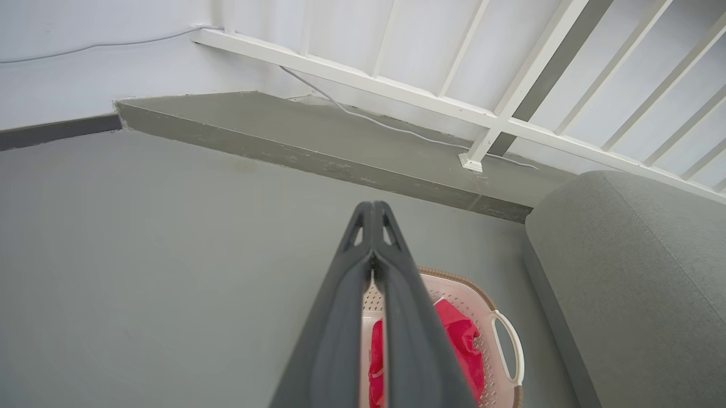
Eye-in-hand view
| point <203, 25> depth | 67.8 centimeters |
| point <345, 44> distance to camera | 90.3 centimeters |
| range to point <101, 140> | 67.3 centimeters |
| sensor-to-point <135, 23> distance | 59.3 centimeters |
